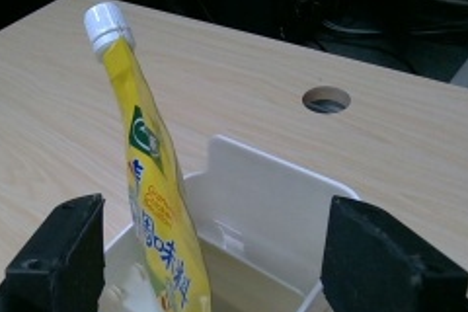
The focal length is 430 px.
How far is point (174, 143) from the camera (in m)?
0.449
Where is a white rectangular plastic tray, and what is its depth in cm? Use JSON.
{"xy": [258, 199], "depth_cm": 31.3}
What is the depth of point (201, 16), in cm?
160.6
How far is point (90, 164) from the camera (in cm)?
44.5
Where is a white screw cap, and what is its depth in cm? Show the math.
Position in the image: (106, 24)
Edges: (88, 36), (126, 21)
Size in the image = √((126 − 88)² + (36 − 21)²) = 41 px
Real size ≈ 2.0 cm
Depth = focal length × real size / size in the image = 430 × 2.0 / 41 = 21.0 cm
